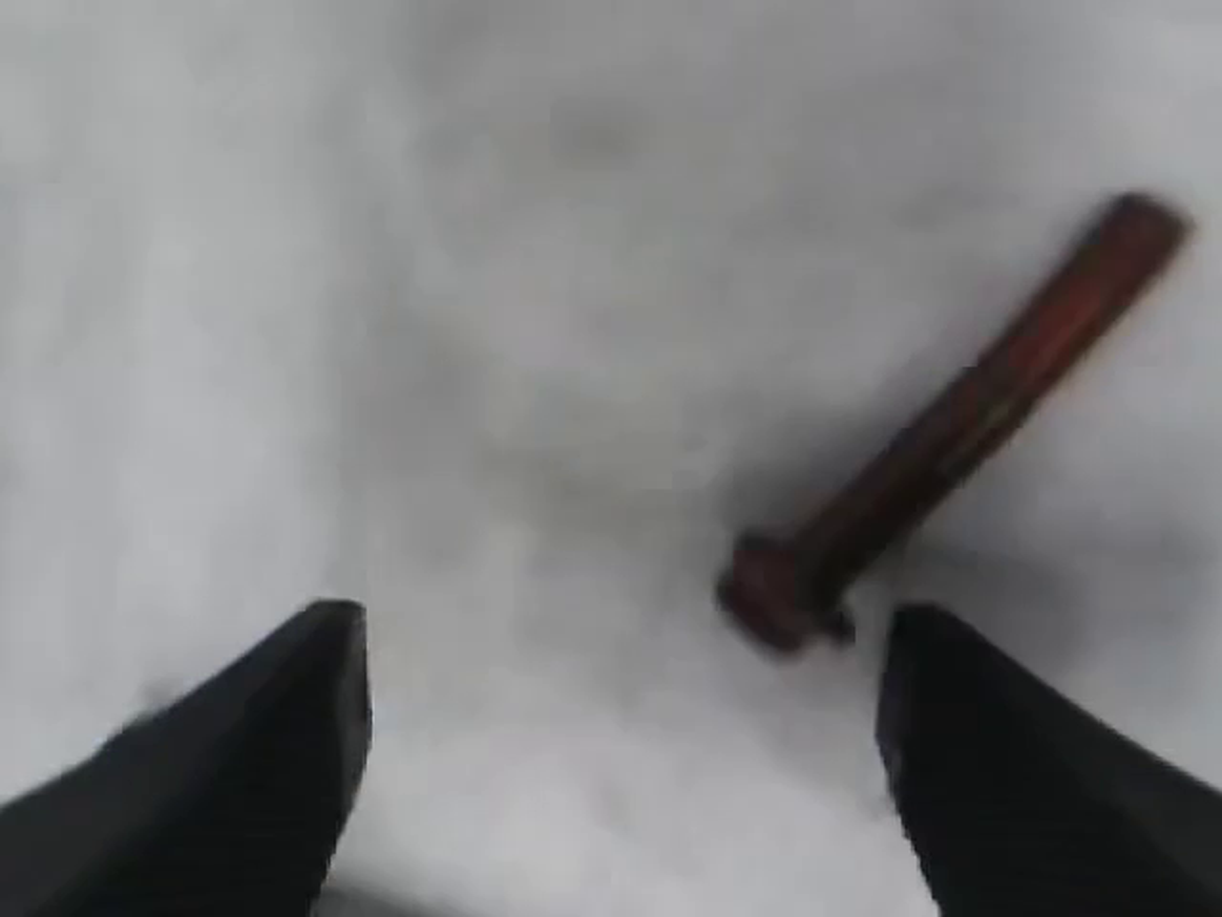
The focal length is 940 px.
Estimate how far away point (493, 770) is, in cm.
15.0
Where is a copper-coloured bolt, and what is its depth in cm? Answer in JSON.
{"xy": [955, 421], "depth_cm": 12.2}
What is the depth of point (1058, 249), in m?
0.117
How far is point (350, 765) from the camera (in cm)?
11.3
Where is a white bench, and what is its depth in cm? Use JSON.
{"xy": [478, 230], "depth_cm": 13.5}
